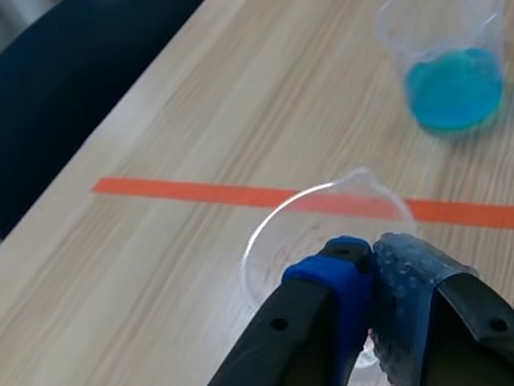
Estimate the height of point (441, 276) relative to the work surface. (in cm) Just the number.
21.5
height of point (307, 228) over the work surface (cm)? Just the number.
6.9
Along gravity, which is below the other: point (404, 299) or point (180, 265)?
point (180, 265)
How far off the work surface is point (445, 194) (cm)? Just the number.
0.0
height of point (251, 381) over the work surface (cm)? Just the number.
23.6
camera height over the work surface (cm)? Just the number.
30.2
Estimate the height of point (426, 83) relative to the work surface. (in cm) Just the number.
4.9
